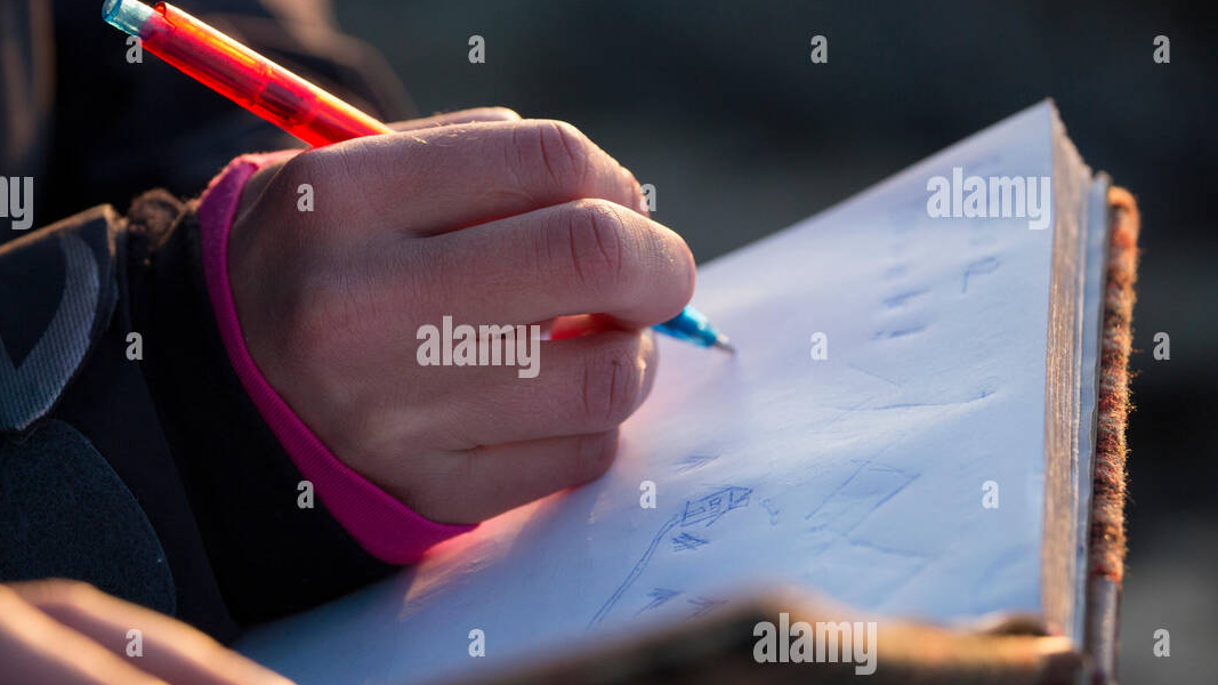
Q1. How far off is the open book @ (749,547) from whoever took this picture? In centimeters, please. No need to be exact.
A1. ~31 cm.

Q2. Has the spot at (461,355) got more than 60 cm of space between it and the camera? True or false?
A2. False.

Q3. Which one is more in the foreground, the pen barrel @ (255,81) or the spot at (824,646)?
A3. The spot at (824,646).

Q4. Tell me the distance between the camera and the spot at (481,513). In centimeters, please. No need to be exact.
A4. ~35 cm.

